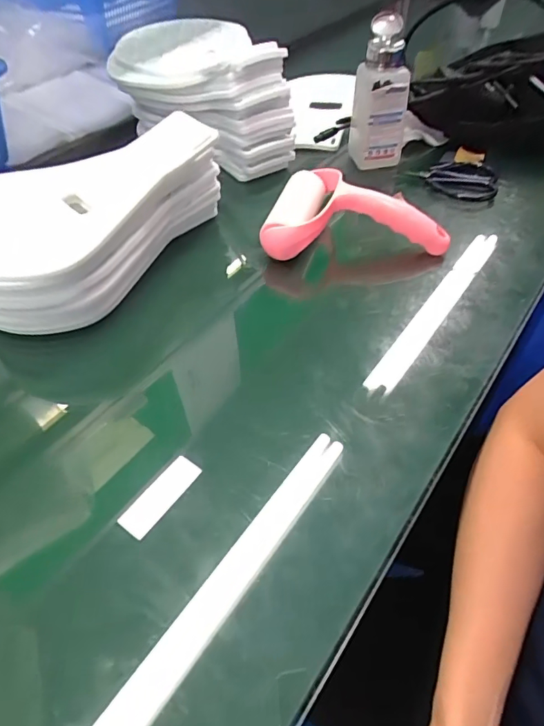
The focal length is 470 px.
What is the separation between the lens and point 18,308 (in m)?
0.376

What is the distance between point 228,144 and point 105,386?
327 millimetres

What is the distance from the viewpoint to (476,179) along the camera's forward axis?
21.14 inches

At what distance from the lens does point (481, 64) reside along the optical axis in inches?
22.94

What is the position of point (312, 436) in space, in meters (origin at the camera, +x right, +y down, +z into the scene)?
(0.118, 0.215, 1.372)

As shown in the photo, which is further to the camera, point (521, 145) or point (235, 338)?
point (235, 338)

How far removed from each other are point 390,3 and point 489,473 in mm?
1150

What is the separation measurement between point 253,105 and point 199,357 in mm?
650

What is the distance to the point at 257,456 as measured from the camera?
134.5cm

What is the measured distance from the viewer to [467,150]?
575 millimetres

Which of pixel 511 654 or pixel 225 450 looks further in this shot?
pixel 225 450

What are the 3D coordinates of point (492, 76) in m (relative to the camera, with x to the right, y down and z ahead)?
(0.270, -0.351, 0.571)

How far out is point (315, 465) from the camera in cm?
119.1

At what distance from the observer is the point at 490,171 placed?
0.541 metres

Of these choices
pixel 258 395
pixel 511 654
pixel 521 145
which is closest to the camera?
pixel 511 654

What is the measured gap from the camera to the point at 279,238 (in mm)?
437

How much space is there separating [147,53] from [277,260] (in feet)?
1.174

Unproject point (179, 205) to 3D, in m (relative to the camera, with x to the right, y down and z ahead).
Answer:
(-0.092, -0.156, 0.462)

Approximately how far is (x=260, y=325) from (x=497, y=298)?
2.481 feet

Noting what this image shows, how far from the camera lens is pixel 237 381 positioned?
1.217 meters

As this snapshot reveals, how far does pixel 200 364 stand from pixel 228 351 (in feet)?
0.261

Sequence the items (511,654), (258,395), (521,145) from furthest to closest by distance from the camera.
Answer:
1. (258,395)
2. (521,145)
3. (511,654)

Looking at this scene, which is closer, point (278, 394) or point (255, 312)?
point (255, 312)
